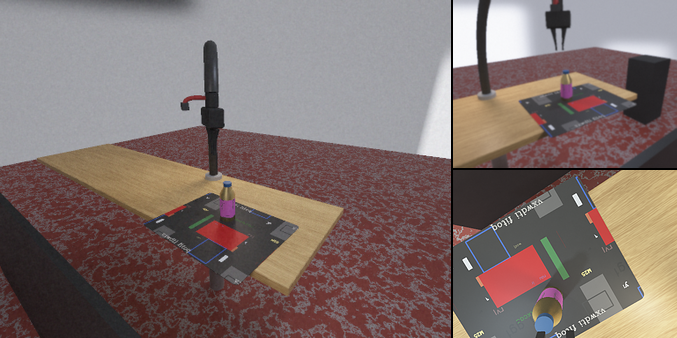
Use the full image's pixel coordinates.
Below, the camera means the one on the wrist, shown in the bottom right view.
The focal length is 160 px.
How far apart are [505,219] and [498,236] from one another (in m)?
0.046

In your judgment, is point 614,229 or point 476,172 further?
point 476,172

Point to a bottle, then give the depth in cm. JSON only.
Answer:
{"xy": [548, 309], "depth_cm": 27.7}

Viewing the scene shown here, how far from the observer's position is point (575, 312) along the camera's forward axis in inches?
15.75

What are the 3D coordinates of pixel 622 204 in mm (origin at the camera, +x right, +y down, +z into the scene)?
(144, -122, 389)

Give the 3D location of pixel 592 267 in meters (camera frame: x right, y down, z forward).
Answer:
(0.070, 0.033, 0.395)

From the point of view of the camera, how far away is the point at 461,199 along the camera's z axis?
0.693 meters

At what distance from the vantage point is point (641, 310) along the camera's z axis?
0.401m

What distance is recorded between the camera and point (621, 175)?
386 mm

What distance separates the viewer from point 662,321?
15.81 inches

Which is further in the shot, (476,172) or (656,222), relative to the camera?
(476,172)

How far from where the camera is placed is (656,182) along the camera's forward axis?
0.386m

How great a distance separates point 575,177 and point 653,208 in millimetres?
210

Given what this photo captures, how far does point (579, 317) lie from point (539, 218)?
0.881 feet

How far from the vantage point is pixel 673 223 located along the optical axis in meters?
0.391

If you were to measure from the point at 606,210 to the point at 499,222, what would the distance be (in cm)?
26.5

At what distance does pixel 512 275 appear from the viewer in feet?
1.301
